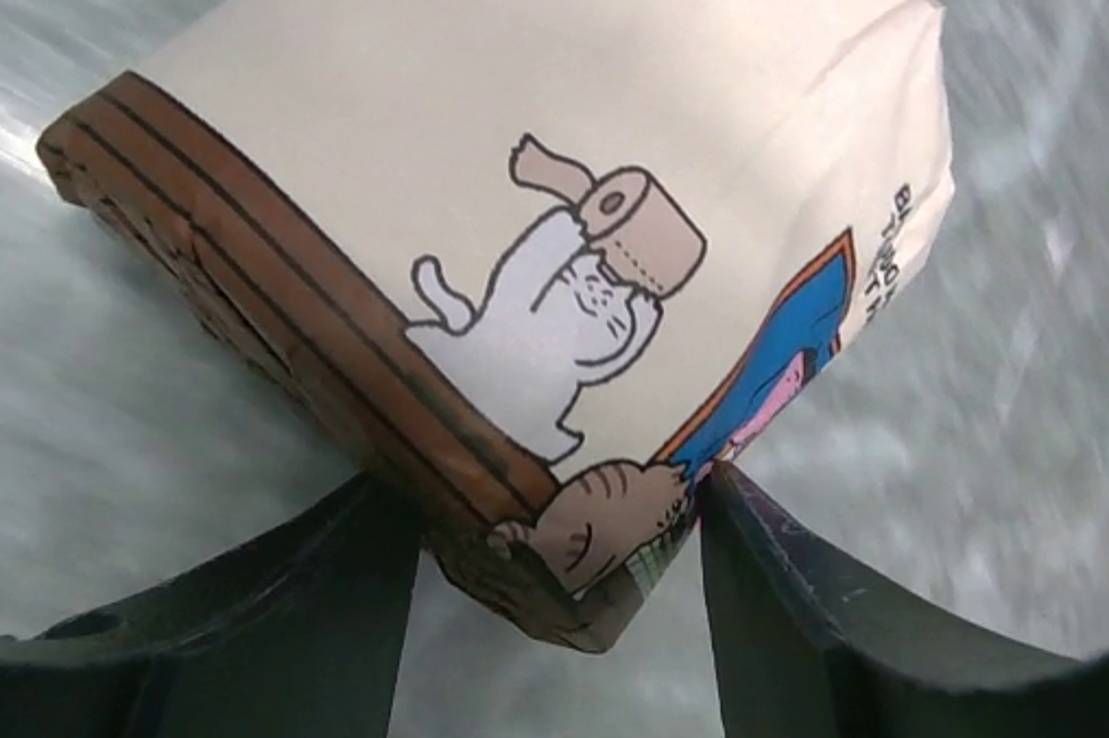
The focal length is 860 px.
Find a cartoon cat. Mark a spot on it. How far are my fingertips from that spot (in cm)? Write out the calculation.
Where the fingertips would meet: pixel (561, 476), depth: about 14.9 cm
Cartoon cat: pixel (520, 343), depth: about 9.6 cm
Forward = object depth - fingertip depth = 9.6 - 14.9 = -5.3 cm
Right of the fingertips: about -0.2 cm
Down from the fingertips: about -2.1 cm
Total distance = sqrt(forward^2 + right^2 + down^2) = sqrt((-5.3)^2 + (-0.2)^2 + (-2.1)^2) = 5.7 cm
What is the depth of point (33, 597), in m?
0.167
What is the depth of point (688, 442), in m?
0.111
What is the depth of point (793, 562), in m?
0.095
